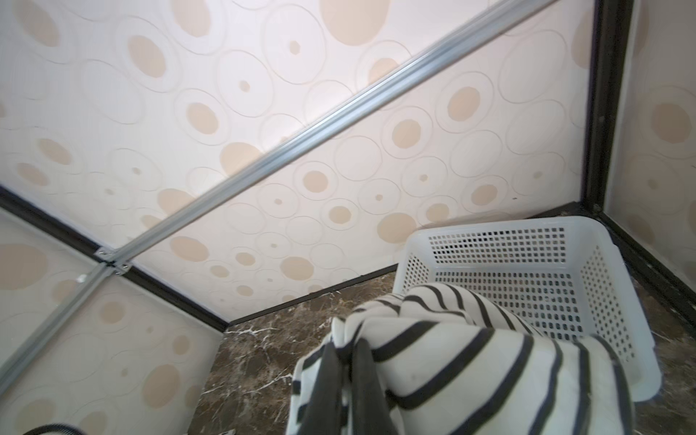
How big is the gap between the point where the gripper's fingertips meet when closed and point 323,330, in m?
0.653

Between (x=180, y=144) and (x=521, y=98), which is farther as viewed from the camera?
(x=180, y=144)

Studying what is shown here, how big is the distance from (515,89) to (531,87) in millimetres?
27

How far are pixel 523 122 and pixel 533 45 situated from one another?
0.125 meters

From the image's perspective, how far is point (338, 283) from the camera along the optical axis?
800 millimetres

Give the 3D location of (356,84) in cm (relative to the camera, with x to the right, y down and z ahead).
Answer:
(1.7, -21.8, 43.4)

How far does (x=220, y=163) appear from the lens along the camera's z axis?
21.11 inches

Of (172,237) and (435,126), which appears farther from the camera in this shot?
(172,237)

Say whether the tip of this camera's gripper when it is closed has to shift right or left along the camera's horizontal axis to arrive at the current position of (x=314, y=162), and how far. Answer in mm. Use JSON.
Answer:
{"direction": "left", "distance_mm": 73}

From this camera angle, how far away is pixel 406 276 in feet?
1.827

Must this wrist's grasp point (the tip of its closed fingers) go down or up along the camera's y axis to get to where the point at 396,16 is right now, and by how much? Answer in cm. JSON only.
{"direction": "up", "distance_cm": 33.7}

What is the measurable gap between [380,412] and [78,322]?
3.032 ft

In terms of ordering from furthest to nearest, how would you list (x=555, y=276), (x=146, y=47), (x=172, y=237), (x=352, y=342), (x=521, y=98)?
1. (x=172, y=237)
2. (x=555, y=276)
3. (x=521, y=98)
4. (x=146, y=47)
5. (x=352, y=342)

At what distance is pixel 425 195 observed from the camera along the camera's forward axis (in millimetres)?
585

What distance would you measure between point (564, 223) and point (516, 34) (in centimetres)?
32.1

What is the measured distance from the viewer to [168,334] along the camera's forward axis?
2.617 feet

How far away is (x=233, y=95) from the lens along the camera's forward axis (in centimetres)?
44.7

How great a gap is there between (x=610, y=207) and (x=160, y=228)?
108.1cm

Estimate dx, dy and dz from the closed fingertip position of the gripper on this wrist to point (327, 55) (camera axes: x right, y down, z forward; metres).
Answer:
(-0.034, -0.301, 0.312)

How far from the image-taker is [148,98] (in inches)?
17.83

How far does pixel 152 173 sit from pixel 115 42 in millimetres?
242

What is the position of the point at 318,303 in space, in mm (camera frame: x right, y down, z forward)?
(-90, 257, 764)

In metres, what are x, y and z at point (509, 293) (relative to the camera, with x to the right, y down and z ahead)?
(0.334, 0.149, 0.503)

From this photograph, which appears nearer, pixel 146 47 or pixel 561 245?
pixel 146 47

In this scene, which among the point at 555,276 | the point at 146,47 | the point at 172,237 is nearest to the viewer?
the point at 146,47

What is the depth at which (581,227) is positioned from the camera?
438 mm

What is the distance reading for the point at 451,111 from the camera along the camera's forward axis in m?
0.463
